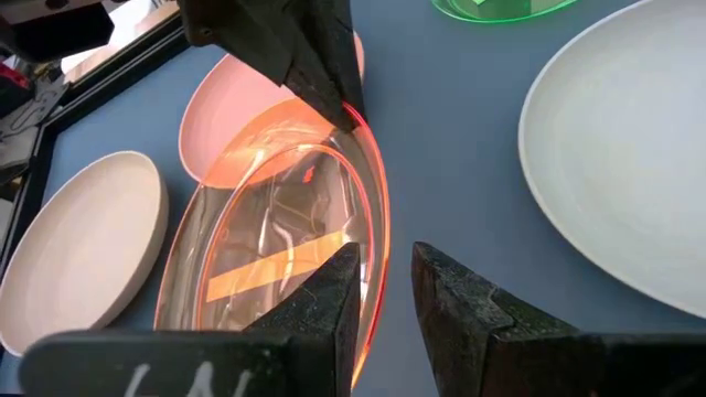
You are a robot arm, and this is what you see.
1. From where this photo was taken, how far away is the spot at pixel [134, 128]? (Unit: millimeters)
Approx. 444 millimeters
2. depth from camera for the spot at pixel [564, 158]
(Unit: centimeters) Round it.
Approx. 21 centimeters
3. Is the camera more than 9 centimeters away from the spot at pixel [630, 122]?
Yes
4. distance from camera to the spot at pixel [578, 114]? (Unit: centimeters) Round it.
Approx. 22 centimeters
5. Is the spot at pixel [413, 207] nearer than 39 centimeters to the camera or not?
Yes
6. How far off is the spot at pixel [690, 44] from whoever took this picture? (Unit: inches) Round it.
Approx. 8 inches
